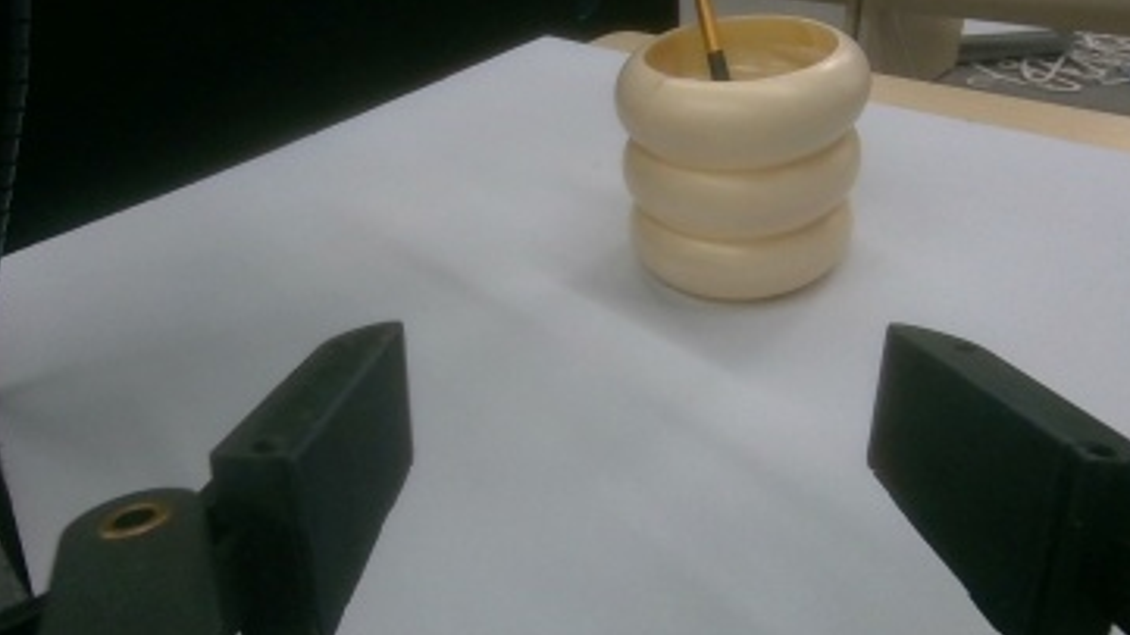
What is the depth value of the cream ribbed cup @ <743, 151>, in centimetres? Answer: Around 25.2 centimetres.
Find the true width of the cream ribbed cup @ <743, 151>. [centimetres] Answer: Around 9.4 centimetres.
